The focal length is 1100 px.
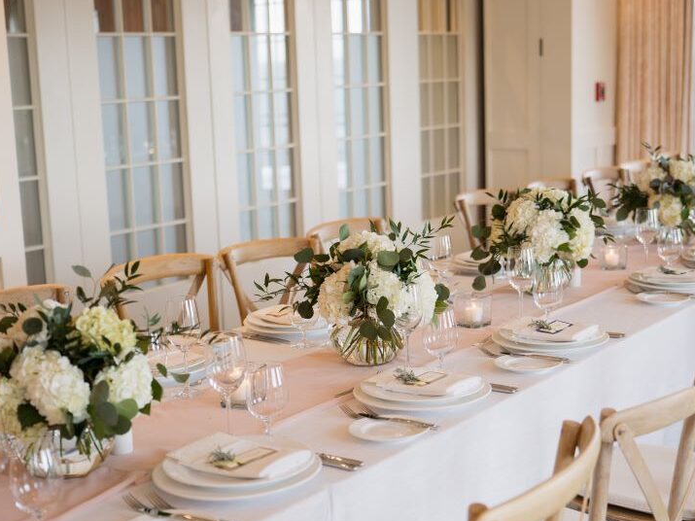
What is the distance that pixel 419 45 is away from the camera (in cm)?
743

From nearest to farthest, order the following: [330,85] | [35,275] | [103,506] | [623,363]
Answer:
[103,506] < [623,363] < [35,275] < [330,85]

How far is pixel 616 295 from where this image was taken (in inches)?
148

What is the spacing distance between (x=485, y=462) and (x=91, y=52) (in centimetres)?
336

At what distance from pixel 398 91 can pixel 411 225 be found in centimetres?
90

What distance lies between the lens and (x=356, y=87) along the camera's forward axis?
22.6 ft

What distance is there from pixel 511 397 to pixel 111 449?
0.96 meters

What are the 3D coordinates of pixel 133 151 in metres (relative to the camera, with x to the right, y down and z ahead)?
(-1.06, -0.54, 5.50)

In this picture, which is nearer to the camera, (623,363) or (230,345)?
(230,345)

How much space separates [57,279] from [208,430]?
2862 millimetres

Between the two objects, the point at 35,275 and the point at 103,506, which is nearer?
the point at 103,506

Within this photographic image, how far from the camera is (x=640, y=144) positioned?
829 centimetres

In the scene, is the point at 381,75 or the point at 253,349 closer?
the point at 253,349

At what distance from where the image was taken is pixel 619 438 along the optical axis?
204 centimetres

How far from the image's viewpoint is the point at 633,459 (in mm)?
2110

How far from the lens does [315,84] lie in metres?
6.45

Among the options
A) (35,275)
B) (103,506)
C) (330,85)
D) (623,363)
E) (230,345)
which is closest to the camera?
(103,506)

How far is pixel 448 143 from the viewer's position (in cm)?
787

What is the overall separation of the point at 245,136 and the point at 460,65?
2.36 m

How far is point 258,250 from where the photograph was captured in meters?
4.27

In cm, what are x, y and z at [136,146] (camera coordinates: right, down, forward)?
(-105, -57, 550)

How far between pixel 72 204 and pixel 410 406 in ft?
10.0

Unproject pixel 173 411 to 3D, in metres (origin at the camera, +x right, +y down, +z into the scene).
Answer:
(-0.42, 0.36, 2.63)
